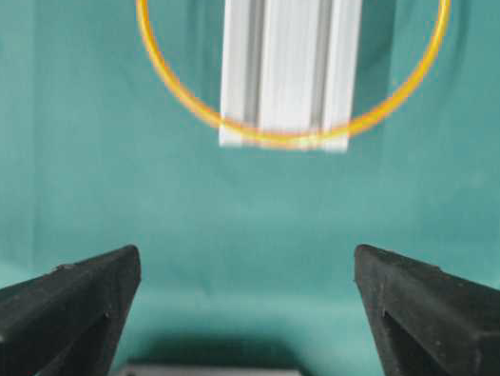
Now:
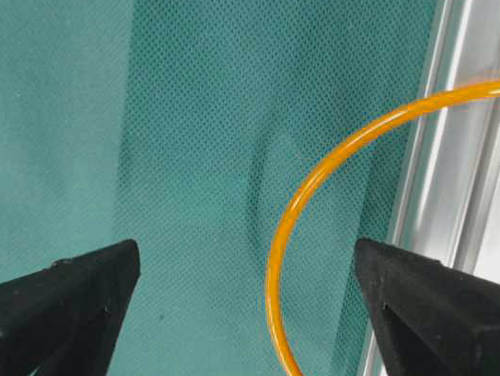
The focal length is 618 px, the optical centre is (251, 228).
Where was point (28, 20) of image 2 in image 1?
out of view
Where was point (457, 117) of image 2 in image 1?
out of view
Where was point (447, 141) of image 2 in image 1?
out of view
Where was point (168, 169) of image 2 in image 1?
out of view
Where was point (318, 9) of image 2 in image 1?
out of view
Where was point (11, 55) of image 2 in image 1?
out of view
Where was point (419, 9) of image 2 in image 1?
out of view
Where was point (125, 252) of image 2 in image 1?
on the gripper
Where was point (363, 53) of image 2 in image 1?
out of view
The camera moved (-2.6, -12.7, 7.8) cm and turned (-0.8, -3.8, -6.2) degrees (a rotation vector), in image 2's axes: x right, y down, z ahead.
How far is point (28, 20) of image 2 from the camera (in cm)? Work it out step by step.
Same point in image 1: out of view, so can't triangulate
Depth by eye ≈ 19.4 cm
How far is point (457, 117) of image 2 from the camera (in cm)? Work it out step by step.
Same point in image 1: out of view, so can't triangulate
Depth by eye ≈ 17.1 cm
